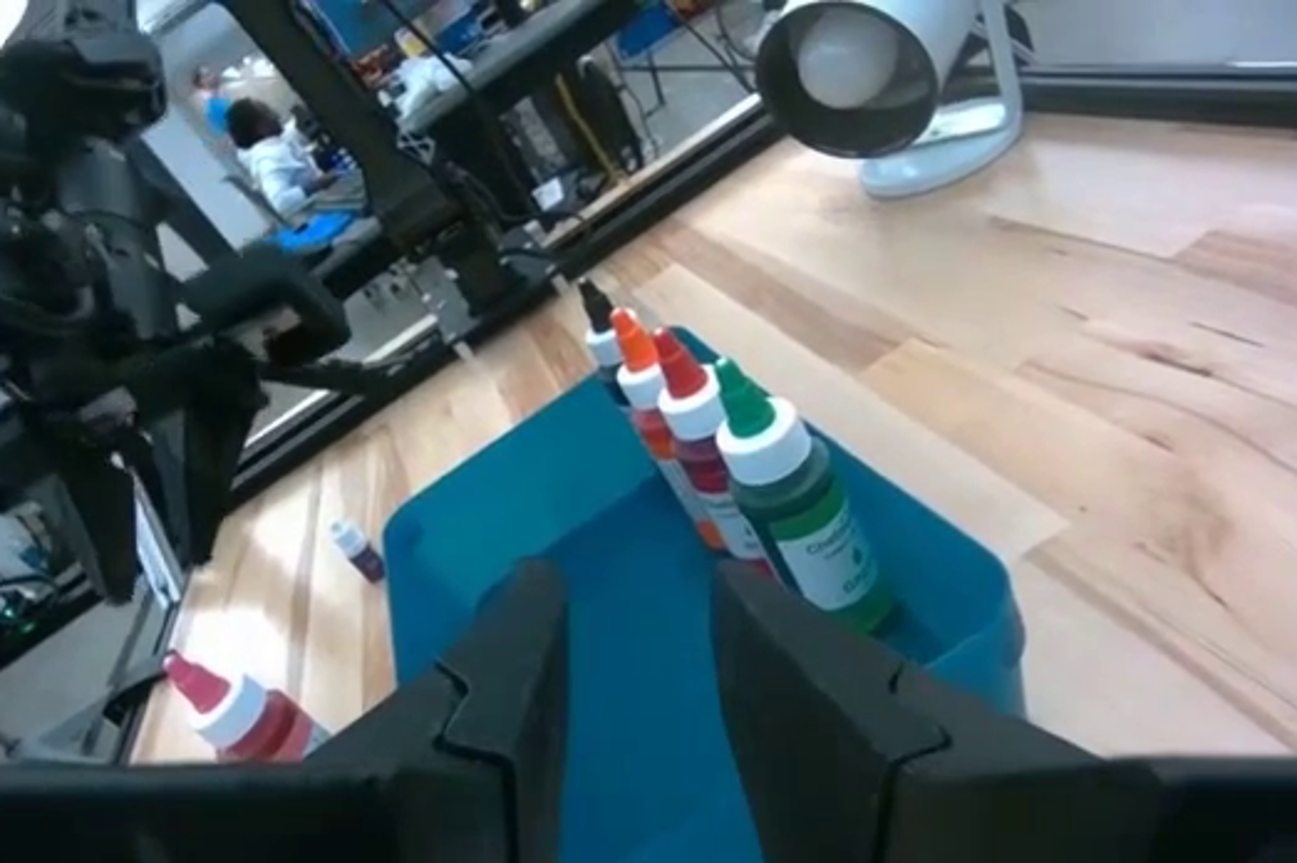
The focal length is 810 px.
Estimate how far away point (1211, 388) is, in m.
0.30
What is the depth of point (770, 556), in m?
0.28
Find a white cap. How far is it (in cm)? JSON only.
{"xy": [762, 457], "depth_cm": 25.2}
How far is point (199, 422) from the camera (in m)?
0.32
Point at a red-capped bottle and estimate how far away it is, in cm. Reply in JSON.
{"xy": [249, 720], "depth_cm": 31.4}
